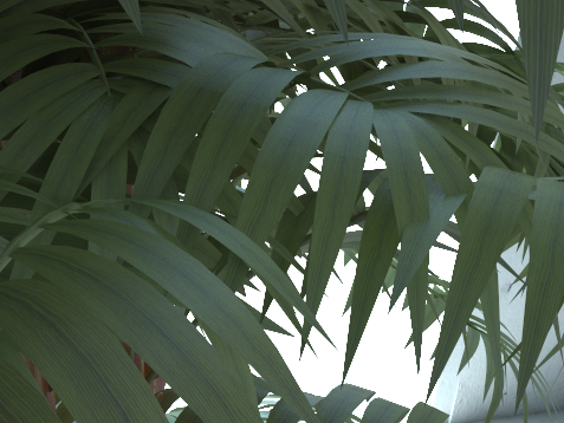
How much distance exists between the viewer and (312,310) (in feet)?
0.85

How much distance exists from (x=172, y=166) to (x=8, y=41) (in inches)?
2.9

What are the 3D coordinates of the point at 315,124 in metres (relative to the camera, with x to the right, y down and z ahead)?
(0.01, -0.02, 0.30)

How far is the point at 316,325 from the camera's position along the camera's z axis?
0.23 m

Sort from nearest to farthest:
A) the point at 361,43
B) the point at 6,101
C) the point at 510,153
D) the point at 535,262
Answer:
the point at 535,262, the point at 6,101, the point at 361,43, the point at 510,153

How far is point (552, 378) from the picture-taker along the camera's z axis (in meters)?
2.48

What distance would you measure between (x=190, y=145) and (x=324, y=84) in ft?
0.18

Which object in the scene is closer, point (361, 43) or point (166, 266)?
point (166, 266)

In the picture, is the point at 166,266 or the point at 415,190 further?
the point at 415,190

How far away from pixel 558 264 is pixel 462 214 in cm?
4

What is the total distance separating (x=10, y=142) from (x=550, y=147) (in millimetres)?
158

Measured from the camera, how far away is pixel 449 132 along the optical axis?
0.31 metres

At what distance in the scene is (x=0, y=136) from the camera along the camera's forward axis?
0.30 meters

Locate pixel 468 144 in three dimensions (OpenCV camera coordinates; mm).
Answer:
(56, -20, 309)

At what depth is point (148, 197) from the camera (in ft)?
0.98

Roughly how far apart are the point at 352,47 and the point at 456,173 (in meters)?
0.09

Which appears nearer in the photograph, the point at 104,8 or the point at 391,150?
the point at 391,150

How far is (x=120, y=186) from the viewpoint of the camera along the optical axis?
299mm

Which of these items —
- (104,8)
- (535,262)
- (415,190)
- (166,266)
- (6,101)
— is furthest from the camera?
(104,8)

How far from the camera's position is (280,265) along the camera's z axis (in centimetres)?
30

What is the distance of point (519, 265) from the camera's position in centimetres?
218

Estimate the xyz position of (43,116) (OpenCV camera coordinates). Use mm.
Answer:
(-68, -27, 305)

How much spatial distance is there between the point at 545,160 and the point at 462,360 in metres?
0.34
